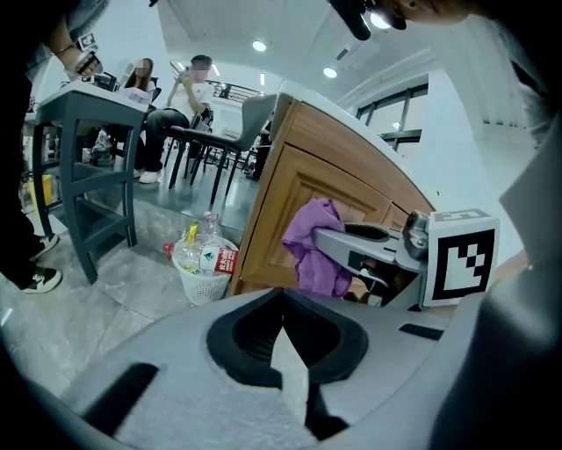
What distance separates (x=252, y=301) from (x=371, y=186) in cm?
28.8

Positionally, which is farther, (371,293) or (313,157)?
(313,157)

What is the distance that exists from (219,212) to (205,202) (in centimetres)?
15.4

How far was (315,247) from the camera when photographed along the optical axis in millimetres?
175

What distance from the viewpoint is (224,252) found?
41.3 centimetres

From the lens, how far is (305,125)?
0.18 meters

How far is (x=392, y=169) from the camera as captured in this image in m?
0.23

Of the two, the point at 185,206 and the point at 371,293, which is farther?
the point at 185,206

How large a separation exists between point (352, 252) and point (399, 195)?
268 millimetres

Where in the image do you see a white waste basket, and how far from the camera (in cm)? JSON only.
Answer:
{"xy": [204, 268], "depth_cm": 39.0}

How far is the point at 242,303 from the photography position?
3.04 inches

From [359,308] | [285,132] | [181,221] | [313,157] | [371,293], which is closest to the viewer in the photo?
[359,308]

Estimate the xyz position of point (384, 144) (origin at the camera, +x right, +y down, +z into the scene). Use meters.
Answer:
(0.207, -0.158, 0.203)

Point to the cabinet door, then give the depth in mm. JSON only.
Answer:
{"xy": [303, 189], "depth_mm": 231}

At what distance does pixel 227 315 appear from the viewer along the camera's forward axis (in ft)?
0.21

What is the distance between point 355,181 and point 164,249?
0.60m

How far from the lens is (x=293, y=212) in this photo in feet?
0.80

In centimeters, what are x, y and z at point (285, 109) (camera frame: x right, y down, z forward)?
(0.9, -20.7, 19.7)

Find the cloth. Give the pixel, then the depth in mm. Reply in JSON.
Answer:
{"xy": [320, 273], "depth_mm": 164}

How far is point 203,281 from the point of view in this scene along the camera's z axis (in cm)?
41.6

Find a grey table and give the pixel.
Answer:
(83, 141)
